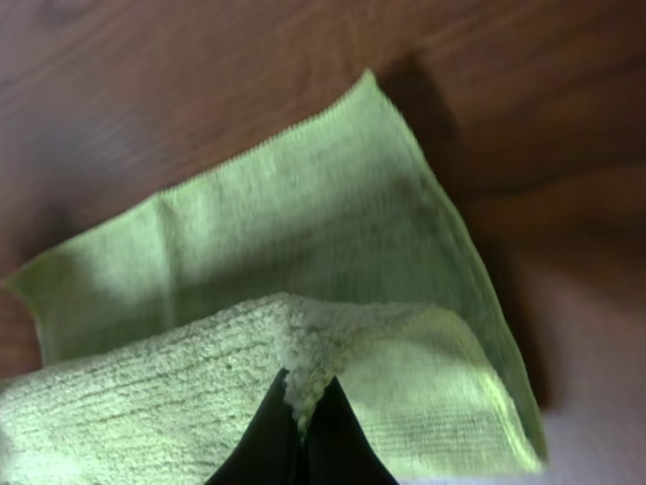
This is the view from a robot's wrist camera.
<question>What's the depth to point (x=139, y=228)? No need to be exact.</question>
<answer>around 24 cm</answer>
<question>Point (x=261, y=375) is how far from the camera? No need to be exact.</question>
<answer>around 14 cm</answer>
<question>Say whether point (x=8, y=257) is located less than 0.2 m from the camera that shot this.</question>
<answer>no</answer>
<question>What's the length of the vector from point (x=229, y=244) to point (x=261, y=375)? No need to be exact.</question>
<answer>around 8 cm</answer>
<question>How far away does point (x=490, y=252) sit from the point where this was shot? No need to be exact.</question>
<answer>around 15 cm</answer>
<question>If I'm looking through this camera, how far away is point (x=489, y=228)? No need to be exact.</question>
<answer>around 15 cm</answer>
